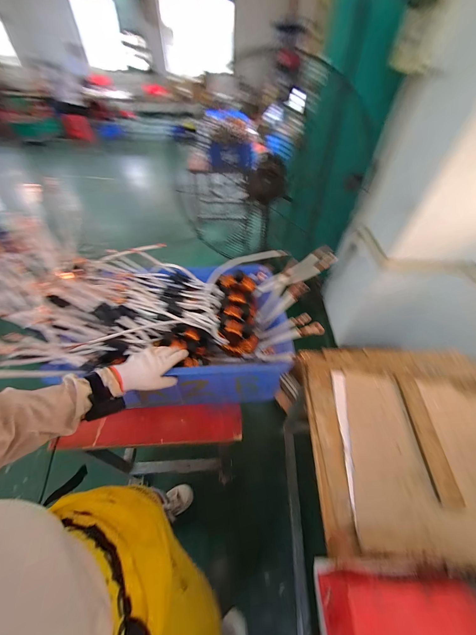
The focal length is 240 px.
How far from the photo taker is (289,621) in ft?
2.86

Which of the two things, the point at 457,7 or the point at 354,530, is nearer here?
the point at 354,530

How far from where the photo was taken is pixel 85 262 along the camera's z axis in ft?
2.48

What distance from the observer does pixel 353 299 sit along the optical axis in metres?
1.43

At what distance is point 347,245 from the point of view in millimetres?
1392

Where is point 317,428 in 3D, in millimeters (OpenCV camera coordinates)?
(213, 298, 639)

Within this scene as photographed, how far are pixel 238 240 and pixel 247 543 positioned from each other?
259.2 cm

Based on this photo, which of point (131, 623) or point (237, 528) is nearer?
point (131, 623)

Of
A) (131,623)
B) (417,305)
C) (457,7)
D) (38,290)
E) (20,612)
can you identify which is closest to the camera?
(20,612)

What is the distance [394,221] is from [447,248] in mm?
244

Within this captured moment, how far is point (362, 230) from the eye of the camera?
4.180ft

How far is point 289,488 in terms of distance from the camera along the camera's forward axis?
3.317ft

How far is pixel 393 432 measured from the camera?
635 mm

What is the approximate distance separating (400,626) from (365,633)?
5.0 cm

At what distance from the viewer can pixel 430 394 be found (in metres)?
0.69

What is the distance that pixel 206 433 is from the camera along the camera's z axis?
65.8 cm

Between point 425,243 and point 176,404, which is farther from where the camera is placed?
point 425,243

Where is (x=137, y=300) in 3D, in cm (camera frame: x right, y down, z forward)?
(-31.3, -5.4, 72.6)

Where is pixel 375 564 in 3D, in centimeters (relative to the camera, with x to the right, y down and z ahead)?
(25.4, 45.8, 44.6)

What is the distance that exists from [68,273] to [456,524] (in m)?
1.06

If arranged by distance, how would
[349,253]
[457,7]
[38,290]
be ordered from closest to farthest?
1. [38,290]
2. [457,7]
3. [349,253]

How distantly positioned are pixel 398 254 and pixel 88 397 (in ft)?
4.34

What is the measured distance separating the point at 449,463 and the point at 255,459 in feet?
2.60
